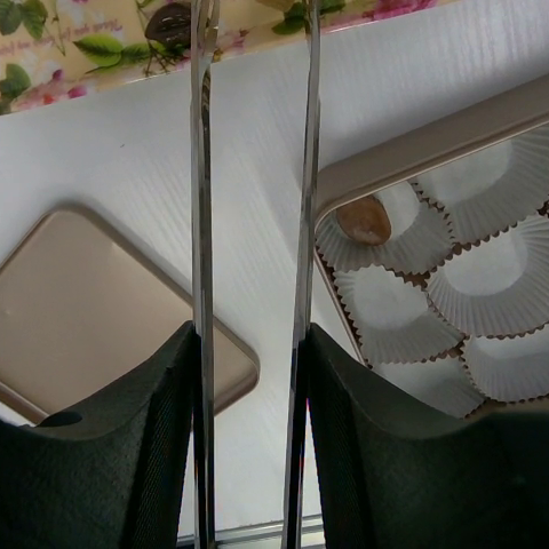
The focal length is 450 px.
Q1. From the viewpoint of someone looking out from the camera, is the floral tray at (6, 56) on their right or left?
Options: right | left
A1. left

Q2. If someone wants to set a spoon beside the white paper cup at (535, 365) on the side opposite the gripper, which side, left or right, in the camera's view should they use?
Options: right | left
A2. right

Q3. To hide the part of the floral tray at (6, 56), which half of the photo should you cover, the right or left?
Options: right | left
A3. left

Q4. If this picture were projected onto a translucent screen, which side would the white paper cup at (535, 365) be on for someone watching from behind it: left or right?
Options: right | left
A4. left

